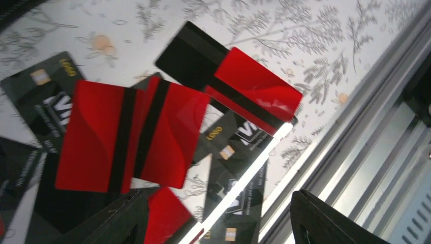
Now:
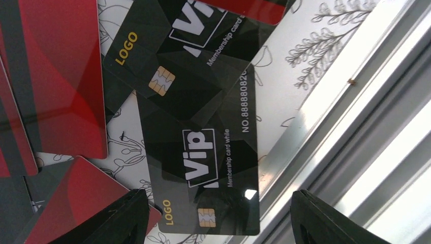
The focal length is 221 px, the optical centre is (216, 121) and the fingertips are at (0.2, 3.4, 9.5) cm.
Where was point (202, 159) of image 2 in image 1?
[236, 197]
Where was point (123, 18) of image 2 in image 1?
[216, 119]
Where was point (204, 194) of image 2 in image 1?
[232, 218]
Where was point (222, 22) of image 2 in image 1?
[260, 133]
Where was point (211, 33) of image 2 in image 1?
[254, 136]
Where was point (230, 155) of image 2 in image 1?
[251, 196]
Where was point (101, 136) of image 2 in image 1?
[183, 175]
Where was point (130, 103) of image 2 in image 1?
[206, 159]
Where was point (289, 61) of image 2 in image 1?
[281, 156]
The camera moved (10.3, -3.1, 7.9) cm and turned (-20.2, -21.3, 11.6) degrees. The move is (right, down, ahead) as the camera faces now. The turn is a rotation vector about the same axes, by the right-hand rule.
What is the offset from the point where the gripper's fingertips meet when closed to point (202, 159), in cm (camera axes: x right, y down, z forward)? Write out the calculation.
Match in image 1: (236, 197)
Lens distortion: small
With the camera's turn undone = (236, 197) rotated by (20.2, 21.3, -11.6) degrees = (331, 105)
Parallax in x = 331 - 202 = 129 px
Pixels from centre = 331 - 216 = 115 px
Depth = (focal length * move right - pixels from centre * move ahead) / parallax = (221 * 10.3 - 115 * 7.9) / 129 = (2276.3 - 908.5) / 129 = 1367.8 / 129 = 10.6 cm
Right of the camera = (x - centre x) * depth / focal length = (202 - 216) * 10.6 / 221 = -0.7 cm
Down from the camera = (y - centre y) * depth / focal length = (159 - 121) * 10.6 / 221 = 1.8 cm
From the fingertips = (right, down, depth) - fingertips = (-0.7, 1.8, 10.6) - (0.2, 3.4, 9.5) = (-0.9, -1.6, 1.1) cm
Would closing now pinch that exact spot? no
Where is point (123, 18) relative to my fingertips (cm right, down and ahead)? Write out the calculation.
Match in image 1: (216, 119)
Lens distortion: small
With the camera's turn undone = (216, 119) rotated by (20.2, 21.3, -11.6) degrees = (296, 24)
Parallax in x = 296 - 123 = 173 px
Pixels from centre = 296 - 216 = 80 px
Depth = (focal length * move right - pixels from centre * move ahead) / parallax = (221 * 10.3 - 80 * 7.9) / 173 = (2276.3 - 632) / 173 = 1644.3 / 173 = 9.5 cm
Right of the camera = (x - centre x) * depth / focal length = (123 - 216) * 9.5 / 221 = -4.0 cm
Down from the camera = (y - centre y) * depth / focal length = (18 - 121) * 9.5 / 221 = -4.4 cm
From the fingertips = (right, down, depth) - fingertips = (-4.0, -4.4, 9.5) - (0.2, 3.4, 9.5) = (-4.2, -7.8, 0.0) cm
Would closing now pinch that exact spot? no
